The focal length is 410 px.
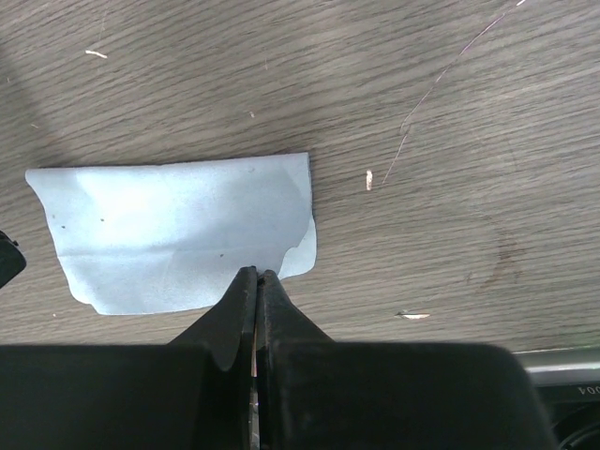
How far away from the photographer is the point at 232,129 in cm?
16.7

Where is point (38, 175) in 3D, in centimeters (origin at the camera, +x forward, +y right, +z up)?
(18.5, -12.7, 2.4)

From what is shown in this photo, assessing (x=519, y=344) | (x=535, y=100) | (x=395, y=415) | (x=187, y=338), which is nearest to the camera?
(x=395, y=415)

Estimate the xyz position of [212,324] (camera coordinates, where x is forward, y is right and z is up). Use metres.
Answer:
(0.089, -0.020, -0.022)

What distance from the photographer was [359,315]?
195mm

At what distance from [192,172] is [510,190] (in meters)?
0.128

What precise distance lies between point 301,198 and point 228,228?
0.037 meters

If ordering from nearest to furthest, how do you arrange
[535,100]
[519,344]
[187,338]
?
[187,338] < [535,100] < [519,344]

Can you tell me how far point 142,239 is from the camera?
192 mm

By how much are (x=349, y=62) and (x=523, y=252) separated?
0.103 meters

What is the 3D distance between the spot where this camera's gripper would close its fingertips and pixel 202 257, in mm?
52

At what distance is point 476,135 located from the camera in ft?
0.513

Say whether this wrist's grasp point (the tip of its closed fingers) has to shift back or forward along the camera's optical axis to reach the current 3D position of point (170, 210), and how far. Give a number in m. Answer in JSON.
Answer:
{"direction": "forward", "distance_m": 0.035}

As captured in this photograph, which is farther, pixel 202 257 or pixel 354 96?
pixel 202 257

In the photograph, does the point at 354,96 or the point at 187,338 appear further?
the point at 354,96

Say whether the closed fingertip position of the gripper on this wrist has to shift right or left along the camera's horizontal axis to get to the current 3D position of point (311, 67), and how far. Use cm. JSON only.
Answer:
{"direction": "right", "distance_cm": 2.1}

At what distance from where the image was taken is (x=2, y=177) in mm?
191

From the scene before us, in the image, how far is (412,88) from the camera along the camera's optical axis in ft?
0.500

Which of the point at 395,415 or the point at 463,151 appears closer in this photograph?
the point at 395,415

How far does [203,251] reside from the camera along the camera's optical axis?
189 millimetres

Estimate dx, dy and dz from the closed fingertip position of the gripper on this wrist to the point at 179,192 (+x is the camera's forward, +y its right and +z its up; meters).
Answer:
(0.030, -0.037, 0.034)

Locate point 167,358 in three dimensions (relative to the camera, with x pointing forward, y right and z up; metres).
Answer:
(0.032, -0.011, -0.011)

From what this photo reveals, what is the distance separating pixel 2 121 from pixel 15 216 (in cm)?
5.0

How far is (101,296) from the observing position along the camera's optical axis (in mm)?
209

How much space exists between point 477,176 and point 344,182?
50 millimetres

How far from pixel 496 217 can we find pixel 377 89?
70 millimetres

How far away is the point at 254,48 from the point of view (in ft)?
0.503
